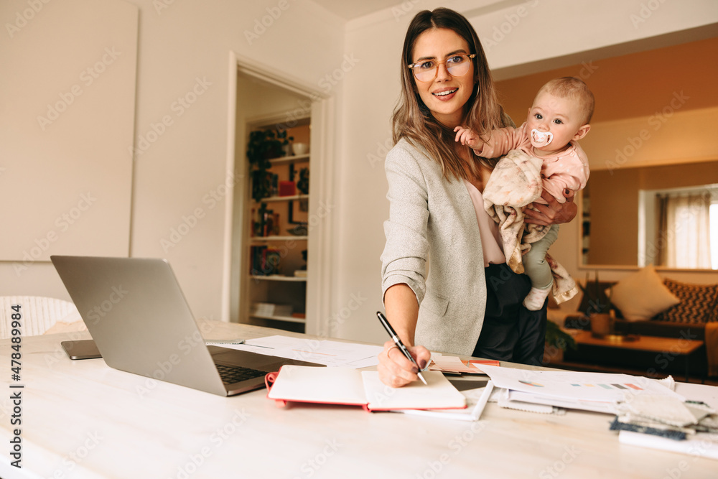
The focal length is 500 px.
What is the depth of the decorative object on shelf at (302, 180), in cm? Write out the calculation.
Edge pixels: (303, 167), (303, 194)
Actual size ≈ 27.4 cm
Size in pixels = 194 - 167 = 27 px
Depth = focal length * actual size / size in pixels = 500 * 27.4 / 27 = 507.4 cm
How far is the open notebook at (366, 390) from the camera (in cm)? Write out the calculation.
Edge pixels: (268, 388), (465, 397)
Actual size ≈ 30.9 cm
Size in pixels = sqrt((465 - 268)^2 + (397 - 388)^2) = 197 px
Depth = focal length * actual size / size in pixels = 500 * 30.9 / 197 = 78.4 cm
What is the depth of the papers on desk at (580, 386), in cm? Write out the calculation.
Edge pixels: (494, 385), (684, 398)
Actual size ≈ 31.1 cm
Size in pixels = sqrt((684 - 494)^2 + (398 - 385)^2) = 190 px
Depth = focal length * actual size / size in pixels = 500 * 31.1 / 190 = 81.8 cm
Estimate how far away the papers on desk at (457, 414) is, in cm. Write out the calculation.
Edge pixels: (400, 412), (492, 381)
Actual size ≈ 14.0 cm
Size in pixels = sqrt((492 - 400)^2 + (412 - 381)^2) = 97 px
Depth = focal length * actual size / size in pixels = 500 * 14.0 / 97 = 72.2 cm
